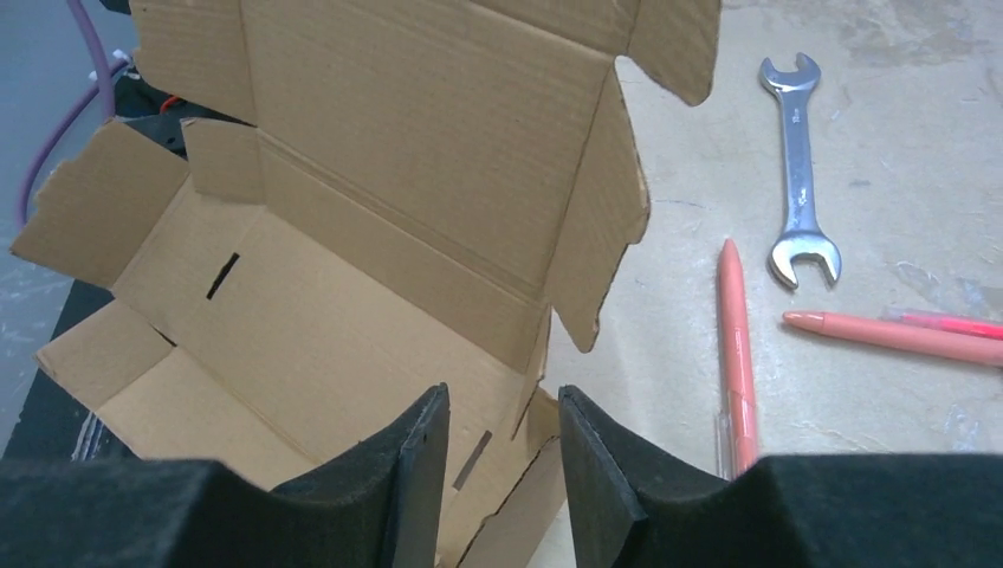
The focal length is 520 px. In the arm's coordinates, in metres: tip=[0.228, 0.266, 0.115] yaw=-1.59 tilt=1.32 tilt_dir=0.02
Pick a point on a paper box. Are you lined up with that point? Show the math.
Paper box: pixel (340, 265)
Where the gripper would land if lowered straight down: (537, 454)
Error right in the picture ≈ -0.100 m
Error up in the picture ≈ 0.095 m
Picture right, in the arm's axes = (cos(yaw), sin(yaw)) = (cos(-1.59), sin(-1.59)) = (-0.019, -1.000)
Picture up, in the arm's axes = (-sin(yaw), cos(yaw)) = (1.000, -0.019)
Move = error right * picture right + error up * picture up = -0.100 * (-0.019, -1.000) + 0.095 * (1.000, -0.019) = (0.097, 0.098) m
Goal = tip + move = (0.228, 0.266) + (0.097, 0.098) = (0.325, 0.364) m
Length of the move = sqrt(0.097^2 + 0.098^2) = 0.138 m
Lined up (within 0.02 m)? 0.138 >= 0.02, so no
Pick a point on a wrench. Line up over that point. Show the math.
Wrench: pixel (802, 243)
Where the gripper would land if lowered straight down: (537, 454)
Error right in the picture ≈ 0.142 m
Error up in the picture ≈ 0.101 m
Picture right, in the arm's axes = (cos(yaw), sin(yaw)) = (cos(-1.59), sin(-1.59)) = (-0.019, -1.000)
Picture up, in the arm's axes = (-sin(yaw), cos(yaw)) = (1.000, -0.019)
Move = error right * picture right + error up * picture up = 0.142 * (-0.019, -1.000) + 0.101 * (1.000, -0.019) = (0.098, -0.144) m
Goal = tip + move = (0.228, 0.266) + (0.098, -0.144) = (0.326, 0.122) m
Length of the move = sqrt(0.098^2 + (-0.144)^2) = 0.174 m
Already lined up (within 0.02 m)? 0.174 >= 0.02, so no
